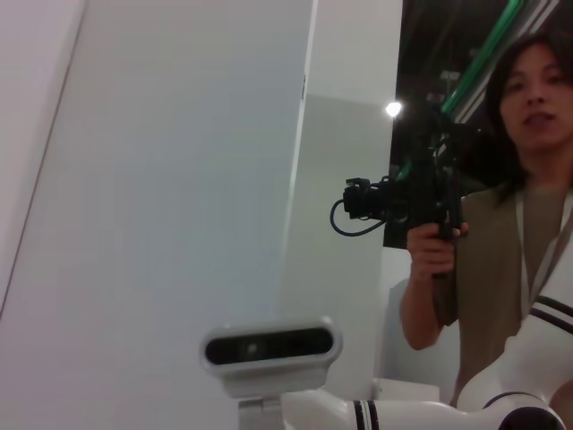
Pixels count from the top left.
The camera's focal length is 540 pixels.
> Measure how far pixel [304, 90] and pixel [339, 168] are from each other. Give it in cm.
123.3
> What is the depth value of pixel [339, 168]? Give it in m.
2.173
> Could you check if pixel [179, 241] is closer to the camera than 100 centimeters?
Yep
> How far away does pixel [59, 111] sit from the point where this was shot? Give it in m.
0.921
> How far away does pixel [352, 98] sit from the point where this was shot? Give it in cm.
225.1
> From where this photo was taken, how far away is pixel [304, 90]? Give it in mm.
956
